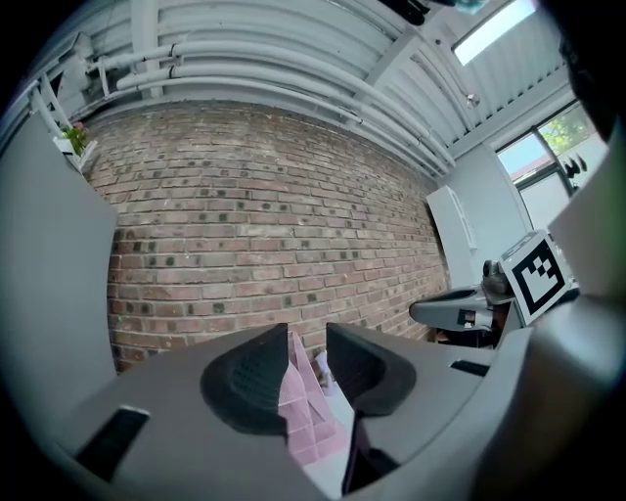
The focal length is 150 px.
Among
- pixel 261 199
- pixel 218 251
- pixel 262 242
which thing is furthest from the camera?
pixel 261 199

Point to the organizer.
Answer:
(309, 421)

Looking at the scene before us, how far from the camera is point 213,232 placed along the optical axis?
0.511 meters

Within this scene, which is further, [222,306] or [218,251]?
[218,251]

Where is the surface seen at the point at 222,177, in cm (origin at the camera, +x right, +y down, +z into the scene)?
(-40.9, -33.6, 57.6)

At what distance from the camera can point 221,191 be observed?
561 millimetres

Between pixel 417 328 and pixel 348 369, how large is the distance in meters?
1.140

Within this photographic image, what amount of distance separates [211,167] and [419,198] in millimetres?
1829

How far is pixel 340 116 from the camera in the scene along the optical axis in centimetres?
110.8

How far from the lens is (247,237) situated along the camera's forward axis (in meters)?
0.563

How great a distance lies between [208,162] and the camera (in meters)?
0.564

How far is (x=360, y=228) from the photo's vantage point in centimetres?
82.4

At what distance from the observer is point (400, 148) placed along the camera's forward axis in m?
1.396

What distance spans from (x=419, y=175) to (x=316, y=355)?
229.9 centimetres

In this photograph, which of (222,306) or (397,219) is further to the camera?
(397,219)

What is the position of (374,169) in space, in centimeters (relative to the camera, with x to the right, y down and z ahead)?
(52.1, -68.1, 109.5)

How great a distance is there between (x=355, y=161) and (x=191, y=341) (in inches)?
55.29

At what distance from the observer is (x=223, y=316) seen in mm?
453
